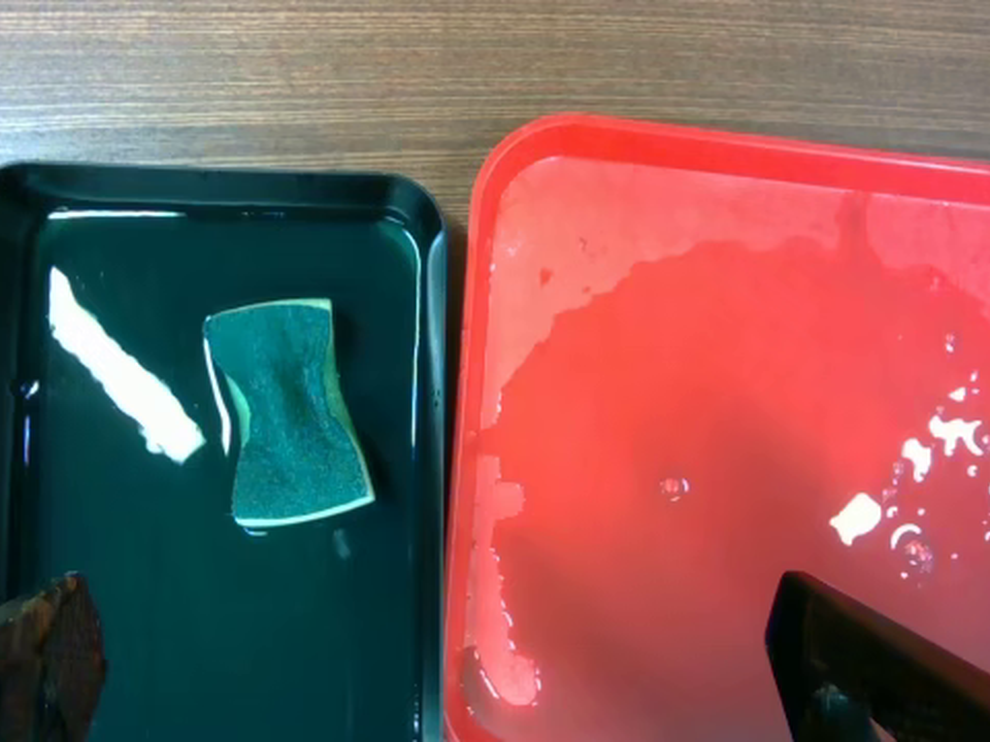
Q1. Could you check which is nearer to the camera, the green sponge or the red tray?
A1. The green sponge

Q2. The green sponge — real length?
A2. ~3.5 inches

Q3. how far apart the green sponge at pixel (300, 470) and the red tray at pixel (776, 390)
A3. ~8.8 inches

